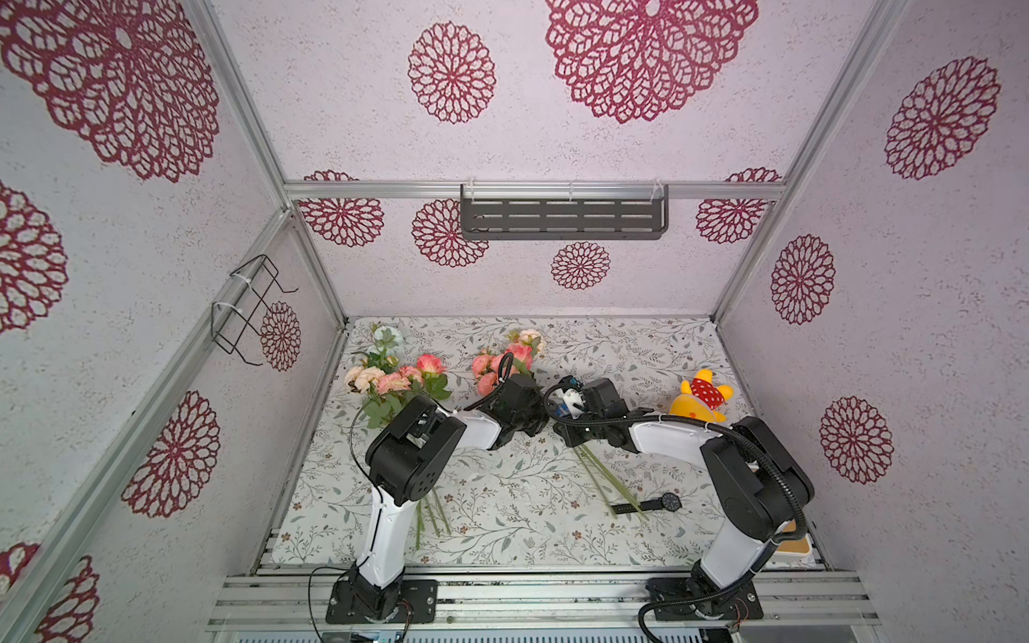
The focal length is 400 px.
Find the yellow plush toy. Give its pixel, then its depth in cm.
(700, 398), 97.1 cm
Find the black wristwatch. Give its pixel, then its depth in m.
(670, 501), 0.872 m
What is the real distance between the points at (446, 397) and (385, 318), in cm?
37.2
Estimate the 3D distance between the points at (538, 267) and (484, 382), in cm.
37.5
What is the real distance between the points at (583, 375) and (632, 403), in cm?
14.9
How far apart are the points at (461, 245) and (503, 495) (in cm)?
65.8
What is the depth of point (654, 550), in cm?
81.8
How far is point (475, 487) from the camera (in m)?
0.90
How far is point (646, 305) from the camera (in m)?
1.27
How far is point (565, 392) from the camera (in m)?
0.88
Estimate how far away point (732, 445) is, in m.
0.50
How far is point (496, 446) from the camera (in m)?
0.76
